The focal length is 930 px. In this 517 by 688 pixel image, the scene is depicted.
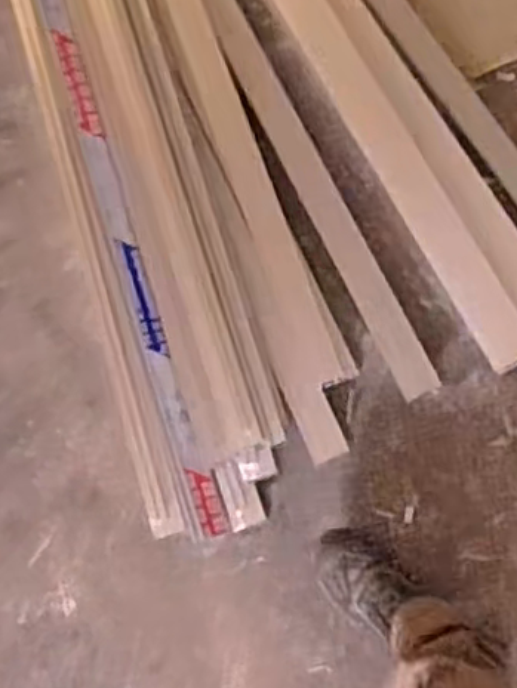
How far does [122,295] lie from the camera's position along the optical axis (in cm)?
130.9

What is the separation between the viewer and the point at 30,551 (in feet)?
4.281

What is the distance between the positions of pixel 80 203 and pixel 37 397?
0.939 ft

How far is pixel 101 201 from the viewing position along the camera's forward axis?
4.344ft

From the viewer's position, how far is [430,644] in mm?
1008

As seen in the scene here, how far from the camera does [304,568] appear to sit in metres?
1.241

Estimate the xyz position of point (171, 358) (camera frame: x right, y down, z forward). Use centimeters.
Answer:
(-11.9, 2.0, 126.7)

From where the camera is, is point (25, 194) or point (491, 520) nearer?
point (491, 520)

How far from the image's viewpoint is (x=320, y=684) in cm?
121.5

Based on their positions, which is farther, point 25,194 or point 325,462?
point 25,194

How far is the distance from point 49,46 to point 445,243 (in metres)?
0.644

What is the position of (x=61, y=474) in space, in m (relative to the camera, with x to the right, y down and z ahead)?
(-0.280, 0.186, 1.320)

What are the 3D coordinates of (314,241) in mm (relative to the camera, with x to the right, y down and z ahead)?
(78, -142, 1301)

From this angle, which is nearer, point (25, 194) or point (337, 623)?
point (337, 623)

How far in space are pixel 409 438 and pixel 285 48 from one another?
58.8 cm

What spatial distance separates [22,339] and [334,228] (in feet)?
1.560

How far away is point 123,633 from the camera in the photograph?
1257 mm

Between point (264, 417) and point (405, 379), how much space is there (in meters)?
0.202

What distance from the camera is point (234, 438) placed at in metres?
1.225

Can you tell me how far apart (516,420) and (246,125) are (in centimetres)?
55.7

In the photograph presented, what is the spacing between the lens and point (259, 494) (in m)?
1.253
